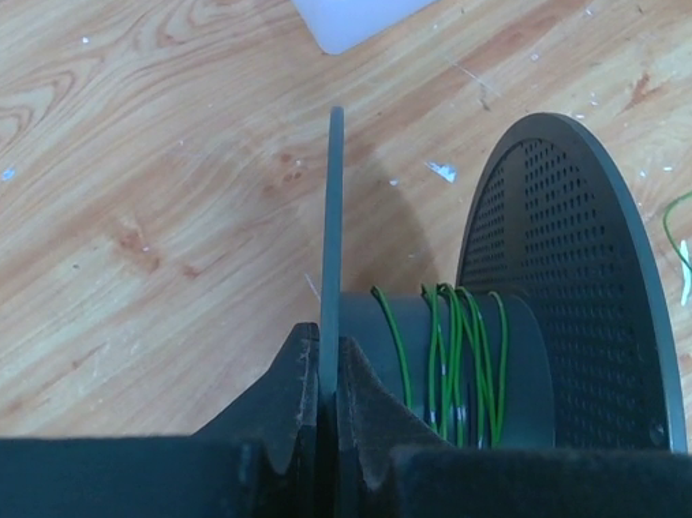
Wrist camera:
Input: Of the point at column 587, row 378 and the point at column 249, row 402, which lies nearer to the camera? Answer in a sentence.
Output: The nearer to the camera, of the point at column 587, row 378 and the point at column 249, row 402, is the point at column 249, row 402.
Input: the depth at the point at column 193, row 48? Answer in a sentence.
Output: The camera is separated from the point at column 193, row 48 by 319 mm.
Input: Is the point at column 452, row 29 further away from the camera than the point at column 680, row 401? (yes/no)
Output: yes
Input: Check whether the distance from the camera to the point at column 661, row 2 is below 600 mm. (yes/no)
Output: yes
